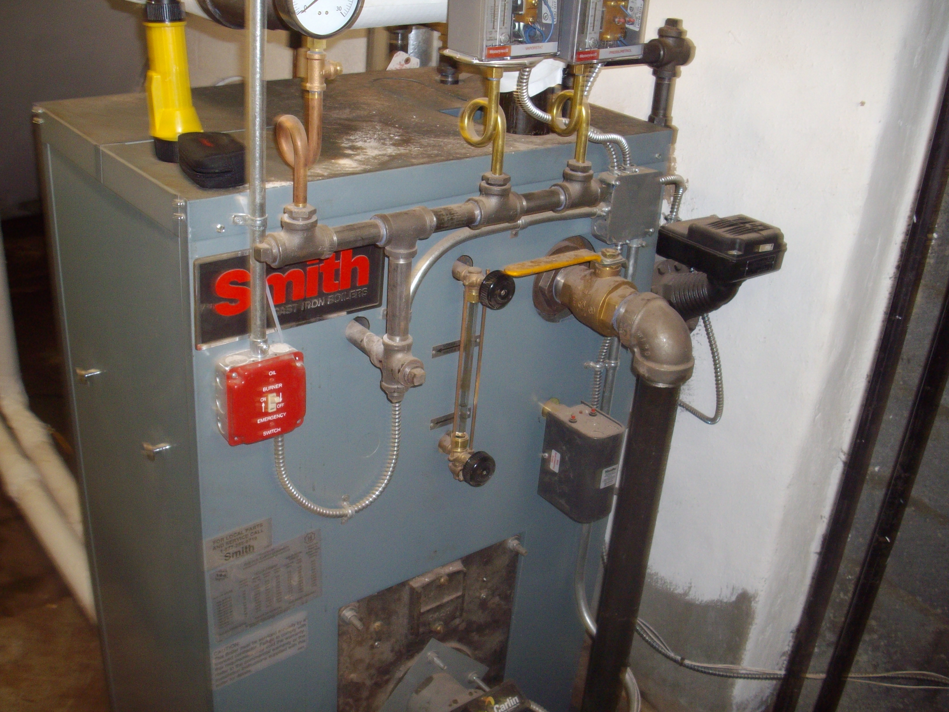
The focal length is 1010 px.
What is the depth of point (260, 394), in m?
1.180
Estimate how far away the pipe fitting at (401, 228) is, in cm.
116.5
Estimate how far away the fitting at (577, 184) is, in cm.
131.7
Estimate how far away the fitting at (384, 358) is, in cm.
125.0
